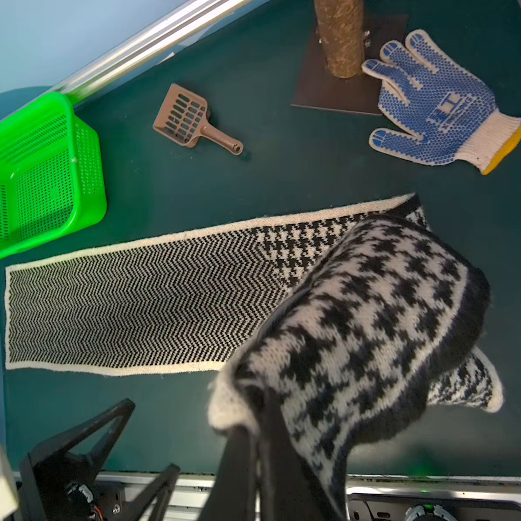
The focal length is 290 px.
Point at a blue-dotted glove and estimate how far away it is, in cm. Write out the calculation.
Location: (435, 100)
Opposite edges: (365, 61), (492, 169)
Apparent size = √((492 − 365)² + (169 − 61)²) = 167 px
Actual size ≈ 22.1 cm
Distance = focal length × actual size ÷ apparent size = 290 × 22.1 ÷ 167 = 38.4 cm
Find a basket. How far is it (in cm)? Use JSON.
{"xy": [30, 179], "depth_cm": 71.1}
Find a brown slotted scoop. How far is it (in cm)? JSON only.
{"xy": [180, 123], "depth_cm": 55.0}
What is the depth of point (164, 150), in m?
0.577
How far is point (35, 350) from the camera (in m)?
0.679
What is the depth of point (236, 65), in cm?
52.9
